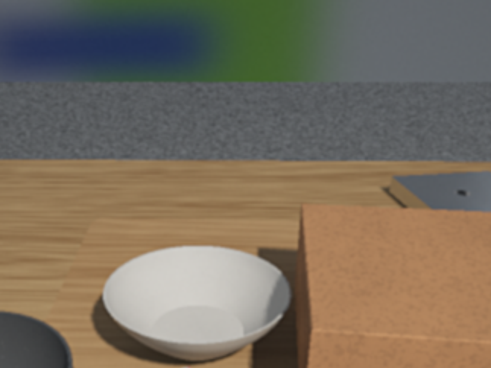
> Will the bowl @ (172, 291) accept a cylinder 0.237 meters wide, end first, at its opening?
no
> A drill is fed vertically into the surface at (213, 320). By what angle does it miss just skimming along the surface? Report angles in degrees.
90
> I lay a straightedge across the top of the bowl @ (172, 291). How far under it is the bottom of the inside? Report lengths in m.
0.031
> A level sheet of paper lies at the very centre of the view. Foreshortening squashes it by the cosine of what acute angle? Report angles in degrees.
69
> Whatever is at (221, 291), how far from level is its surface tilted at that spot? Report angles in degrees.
43
